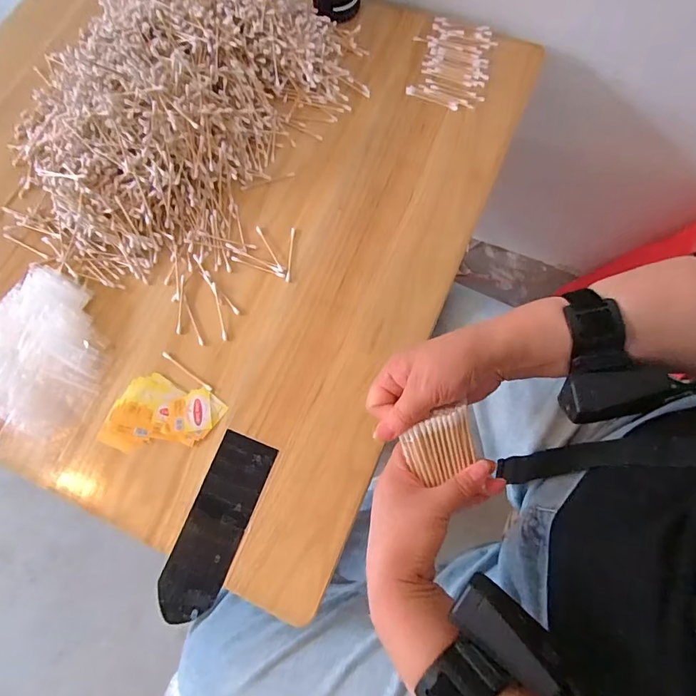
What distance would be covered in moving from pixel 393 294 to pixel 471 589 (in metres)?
0.31

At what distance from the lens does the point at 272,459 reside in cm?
45.8

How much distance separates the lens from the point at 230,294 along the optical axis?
0.52 metres

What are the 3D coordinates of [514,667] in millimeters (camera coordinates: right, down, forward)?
(99, 190, 263)

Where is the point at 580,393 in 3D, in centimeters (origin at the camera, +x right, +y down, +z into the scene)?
(16.9, 3.3, 32.0)

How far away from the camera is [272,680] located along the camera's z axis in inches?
16.74

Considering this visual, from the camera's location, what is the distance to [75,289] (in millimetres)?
506

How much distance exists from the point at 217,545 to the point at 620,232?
0.95 metres

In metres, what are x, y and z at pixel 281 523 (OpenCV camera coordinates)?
(-0.065, 0.172, 0.432)

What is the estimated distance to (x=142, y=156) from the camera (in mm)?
512

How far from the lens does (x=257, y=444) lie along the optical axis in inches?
18.22

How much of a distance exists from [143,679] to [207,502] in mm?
682

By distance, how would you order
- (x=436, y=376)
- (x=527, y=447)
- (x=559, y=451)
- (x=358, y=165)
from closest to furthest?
(x=436, y=376), (x=559, y=451), (x=527, y=447), (x=358, y=165)

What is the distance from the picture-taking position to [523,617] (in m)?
0.28

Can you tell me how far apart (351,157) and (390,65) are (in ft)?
0.49

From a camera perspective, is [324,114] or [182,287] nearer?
[182,287]

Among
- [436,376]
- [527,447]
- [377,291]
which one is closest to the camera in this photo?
[436,376]

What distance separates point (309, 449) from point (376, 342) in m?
0.14

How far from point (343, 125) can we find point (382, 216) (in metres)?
0.14

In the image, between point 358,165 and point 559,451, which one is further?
point 358,165

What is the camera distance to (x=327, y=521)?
43.2 centimetres

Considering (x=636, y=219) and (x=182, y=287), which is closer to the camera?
(x=182, y=287)

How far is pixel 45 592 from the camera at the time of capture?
883 mm
